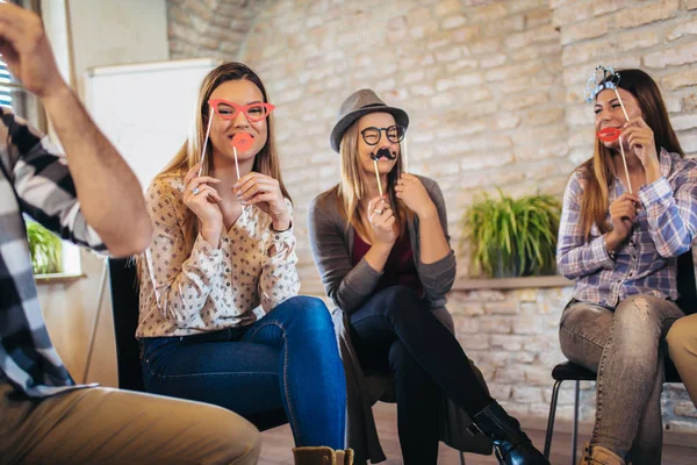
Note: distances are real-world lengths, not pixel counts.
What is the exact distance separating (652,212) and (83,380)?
3.15 metres

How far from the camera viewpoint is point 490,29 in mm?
4086

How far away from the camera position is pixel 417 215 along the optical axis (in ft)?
7.47

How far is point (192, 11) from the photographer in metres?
4.70

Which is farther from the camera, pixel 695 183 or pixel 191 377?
pixel 695 183

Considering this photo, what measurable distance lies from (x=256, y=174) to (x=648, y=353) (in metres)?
1.11

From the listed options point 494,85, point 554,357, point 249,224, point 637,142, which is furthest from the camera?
point 494,85

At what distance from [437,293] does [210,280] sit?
84 centimetres

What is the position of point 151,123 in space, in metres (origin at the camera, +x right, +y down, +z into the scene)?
(-1.07, -0.59, 3.78)

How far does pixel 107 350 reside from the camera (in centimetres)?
409

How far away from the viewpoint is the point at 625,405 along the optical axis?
177 cm

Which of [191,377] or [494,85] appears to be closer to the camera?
[191,377]

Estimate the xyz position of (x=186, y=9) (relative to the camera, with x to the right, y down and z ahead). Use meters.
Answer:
(-1.09, -1.50, 4.68)

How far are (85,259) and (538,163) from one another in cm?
265

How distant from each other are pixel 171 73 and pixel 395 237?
7.19ft

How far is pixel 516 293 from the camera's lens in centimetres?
340

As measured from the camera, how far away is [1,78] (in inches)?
147

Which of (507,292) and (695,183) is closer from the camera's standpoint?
(695,183)

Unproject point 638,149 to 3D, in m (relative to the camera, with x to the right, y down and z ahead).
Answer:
(0.90, -0.26, 2.15)

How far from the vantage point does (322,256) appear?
7.48 feet

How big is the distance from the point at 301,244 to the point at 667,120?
3056 mm

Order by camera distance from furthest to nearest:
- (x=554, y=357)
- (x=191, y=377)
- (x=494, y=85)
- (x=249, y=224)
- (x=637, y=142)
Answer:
(x=494, y=85), (x=554, y=357), (x=637, y=142), (x=249, y=224), (x=191, y=377)

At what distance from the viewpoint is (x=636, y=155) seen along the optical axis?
2260 mm
